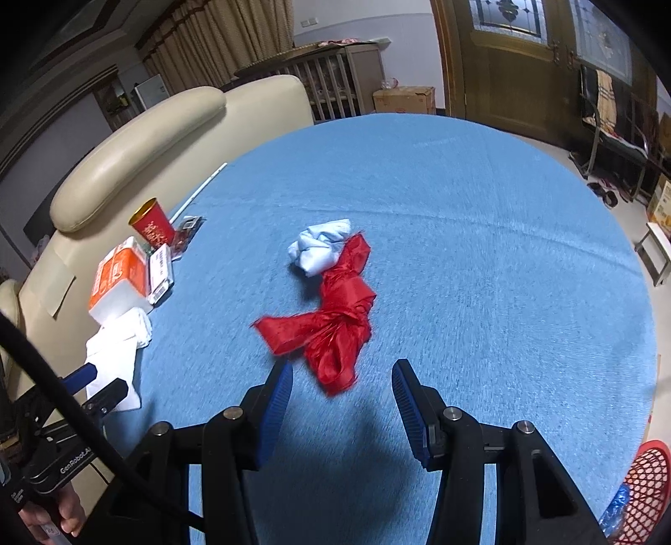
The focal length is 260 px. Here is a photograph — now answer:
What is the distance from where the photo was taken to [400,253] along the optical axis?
246 mm

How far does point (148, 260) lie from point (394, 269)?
382 mm

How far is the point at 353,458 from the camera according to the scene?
15.1 cm

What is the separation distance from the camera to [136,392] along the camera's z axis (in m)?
0.217

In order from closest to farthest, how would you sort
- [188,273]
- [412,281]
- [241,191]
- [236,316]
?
[412,281]
[236,316]
[188,273]
[241,191]

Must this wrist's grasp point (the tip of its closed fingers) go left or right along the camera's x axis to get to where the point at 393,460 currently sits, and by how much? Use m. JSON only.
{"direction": "right", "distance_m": 0.035}

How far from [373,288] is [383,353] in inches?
2.46

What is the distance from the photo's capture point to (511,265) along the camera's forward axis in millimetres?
207

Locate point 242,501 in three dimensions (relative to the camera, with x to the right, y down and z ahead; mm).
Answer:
(-22, 47, 42)

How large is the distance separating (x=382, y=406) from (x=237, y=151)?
0.694m

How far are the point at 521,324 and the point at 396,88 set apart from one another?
7.616 feet

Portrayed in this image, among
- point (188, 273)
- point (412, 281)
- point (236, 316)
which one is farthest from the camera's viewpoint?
point (188, 273)

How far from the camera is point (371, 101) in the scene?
1.614 m

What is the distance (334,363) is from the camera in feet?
0.563

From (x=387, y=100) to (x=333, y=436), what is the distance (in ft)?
7.125

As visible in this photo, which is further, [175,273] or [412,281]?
[175,273]

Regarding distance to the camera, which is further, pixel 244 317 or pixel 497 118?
pixel 497 118

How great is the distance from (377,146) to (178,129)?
1.429ft

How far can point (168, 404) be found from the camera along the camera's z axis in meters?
0.202

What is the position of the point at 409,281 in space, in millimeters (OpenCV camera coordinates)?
(63, -12, 224)

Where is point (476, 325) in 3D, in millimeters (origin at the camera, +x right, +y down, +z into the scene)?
(109, 24, 185)

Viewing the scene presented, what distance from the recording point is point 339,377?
16.4 centimetres

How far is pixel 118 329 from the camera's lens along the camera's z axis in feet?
0.789

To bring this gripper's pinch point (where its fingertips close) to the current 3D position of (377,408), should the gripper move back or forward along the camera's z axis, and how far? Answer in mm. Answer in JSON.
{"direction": "forward", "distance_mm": 39}

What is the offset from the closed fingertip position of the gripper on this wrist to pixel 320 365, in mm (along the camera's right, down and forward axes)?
(-14, 12, 44)

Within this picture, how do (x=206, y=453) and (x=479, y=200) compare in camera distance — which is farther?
(x=479, y=200)

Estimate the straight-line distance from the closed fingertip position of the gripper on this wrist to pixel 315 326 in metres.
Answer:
0.052
